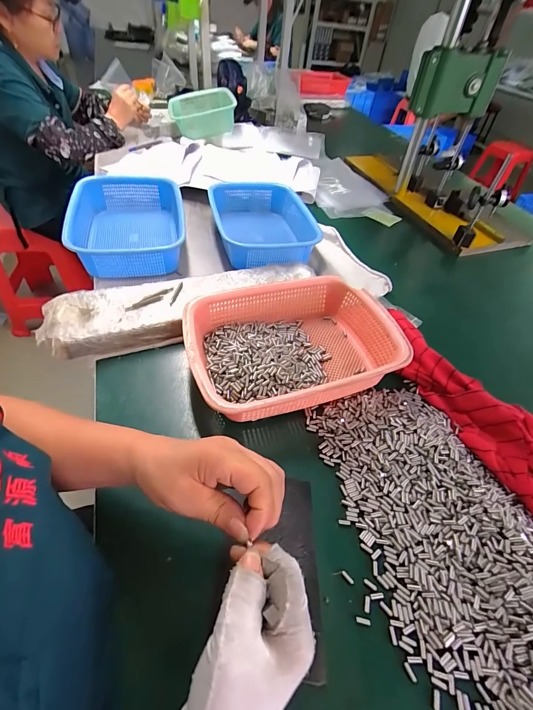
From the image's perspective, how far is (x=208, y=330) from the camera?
1.712 ft

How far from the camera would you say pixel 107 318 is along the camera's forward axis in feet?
1.591

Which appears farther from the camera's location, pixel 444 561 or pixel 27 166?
pixel 27 166

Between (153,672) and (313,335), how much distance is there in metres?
0.444

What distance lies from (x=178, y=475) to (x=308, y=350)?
32.4cm

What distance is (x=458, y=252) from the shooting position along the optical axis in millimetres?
785

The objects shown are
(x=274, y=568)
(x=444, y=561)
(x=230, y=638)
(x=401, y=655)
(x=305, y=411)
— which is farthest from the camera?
(x=305, y=411)

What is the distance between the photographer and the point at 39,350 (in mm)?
1479

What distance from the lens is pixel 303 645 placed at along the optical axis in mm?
199

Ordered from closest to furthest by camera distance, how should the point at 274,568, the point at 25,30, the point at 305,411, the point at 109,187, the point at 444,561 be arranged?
the point at 274,568 → the point at 444,561 → the point at 305,411 → the point at 109,187 → the point at 25,30

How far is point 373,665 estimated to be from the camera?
289mm

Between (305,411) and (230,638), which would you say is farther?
(305,411)

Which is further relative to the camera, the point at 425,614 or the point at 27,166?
the point at 27,166

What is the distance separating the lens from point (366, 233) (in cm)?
86.7

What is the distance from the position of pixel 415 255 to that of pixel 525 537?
2.044 ft

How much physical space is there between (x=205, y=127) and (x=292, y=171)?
31.3 centimetres

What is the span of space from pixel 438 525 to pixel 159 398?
37.0 cm

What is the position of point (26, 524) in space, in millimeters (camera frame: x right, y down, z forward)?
(-147, 104, 199)

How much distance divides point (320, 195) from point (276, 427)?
29.41 inches

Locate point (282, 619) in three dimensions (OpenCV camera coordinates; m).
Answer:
(0.010, 0.165, 0.203)

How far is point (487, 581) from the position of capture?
1.071 feet

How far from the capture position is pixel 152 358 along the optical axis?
1.619ft

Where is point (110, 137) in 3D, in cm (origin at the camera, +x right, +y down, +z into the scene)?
(-46.2, -64.3, 96.4)
